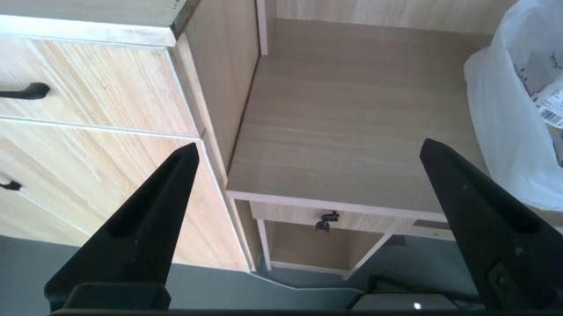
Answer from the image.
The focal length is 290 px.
> which of the surface at [76, 213] and the bag seen at [520, 104] does the camera see from farther away
the surface at [76, 213]
> which of the surface at [47, 99] and the surface at [34, 239] does the camera see from farther away
the surface at [34, 239]
> which of the surface at [231, 267] and the surface at [106, 149] does the camera see from farther away
the surface at [231, 267]
